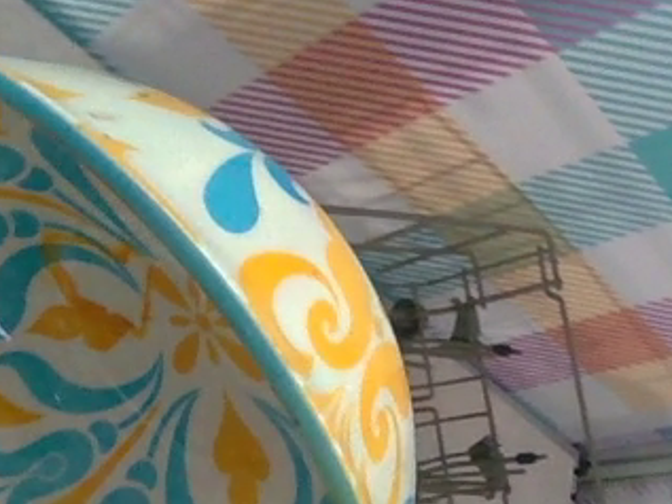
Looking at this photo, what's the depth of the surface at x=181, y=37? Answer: 56.3cm
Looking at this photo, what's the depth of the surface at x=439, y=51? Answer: 52.2cm
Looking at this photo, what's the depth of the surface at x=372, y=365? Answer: 9.8cm
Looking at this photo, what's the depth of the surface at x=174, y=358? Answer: 15.5cm
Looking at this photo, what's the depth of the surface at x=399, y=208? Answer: 65.5cm
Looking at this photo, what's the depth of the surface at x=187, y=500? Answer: 15.0cm
